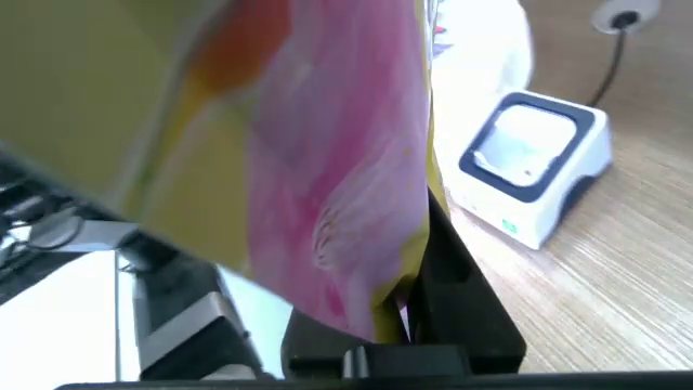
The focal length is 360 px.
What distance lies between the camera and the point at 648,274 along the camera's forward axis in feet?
0.84

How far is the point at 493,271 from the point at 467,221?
0.188ft

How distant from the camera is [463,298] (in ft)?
0.26

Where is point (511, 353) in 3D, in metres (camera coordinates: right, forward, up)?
(0.032, 0.068, -0.030)

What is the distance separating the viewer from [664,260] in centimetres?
25.6

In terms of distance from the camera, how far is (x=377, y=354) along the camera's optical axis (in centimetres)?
6.5

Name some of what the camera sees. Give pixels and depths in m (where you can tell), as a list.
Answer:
- pouch [324, 163]
- scanner [532, 163]: 0.301 m

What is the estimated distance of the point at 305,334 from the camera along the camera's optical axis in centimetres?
7.7

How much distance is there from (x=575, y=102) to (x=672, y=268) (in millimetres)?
176

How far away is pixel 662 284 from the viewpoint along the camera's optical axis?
0.822ft

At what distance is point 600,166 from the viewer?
307mm

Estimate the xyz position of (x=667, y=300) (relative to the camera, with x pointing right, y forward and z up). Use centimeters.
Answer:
(22.3, 24.5, -7.2)

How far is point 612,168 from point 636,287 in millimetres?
104

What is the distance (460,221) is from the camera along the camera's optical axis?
35.5 cm
